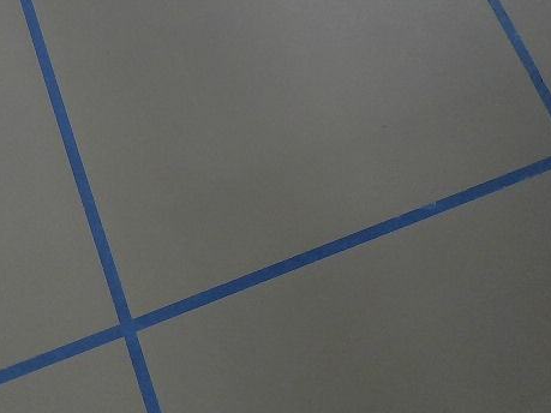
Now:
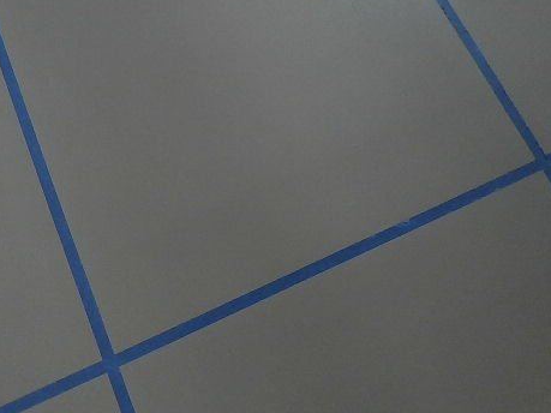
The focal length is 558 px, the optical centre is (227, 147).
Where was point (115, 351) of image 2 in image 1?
[133, 316]
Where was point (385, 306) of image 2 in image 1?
[406, 288]
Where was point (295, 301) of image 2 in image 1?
[315, 278]
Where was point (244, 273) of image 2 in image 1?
[265, 246]
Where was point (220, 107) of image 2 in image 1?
[248, 78]
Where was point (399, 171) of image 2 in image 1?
[427, 152]
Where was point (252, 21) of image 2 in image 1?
out of view
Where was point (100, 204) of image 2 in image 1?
[123, 169]
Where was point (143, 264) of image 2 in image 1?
[164, 232]
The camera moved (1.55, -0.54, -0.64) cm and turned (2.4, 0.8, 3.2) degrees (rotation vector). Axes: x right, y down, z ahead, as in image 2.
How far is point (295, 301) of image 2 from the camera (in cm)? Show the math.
Same point in image 1: (315, 278)
Lens distortion: small
With the camera's turn undone = (315, 278) rotated by (-2.4, -0.8, -3.2) degrees = (316, 298)
Parallax in x = 316 − 295 = 21 px
Pixels from centre = 316 − 227 = 89 px
Depth = (focal length × move right − pixels from centre × move ahead) / parallax = (558 × 1.55 − 89 × (-0.64)) / 21 = (864.9 − (-56.96)) / 21 = 921.86 / 21 = 43.9 cm
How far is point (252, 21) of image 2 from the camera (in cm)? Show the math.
Same point in image 1: out of view, so can't triangulate
Estimated depth ≈ 52.5 cm
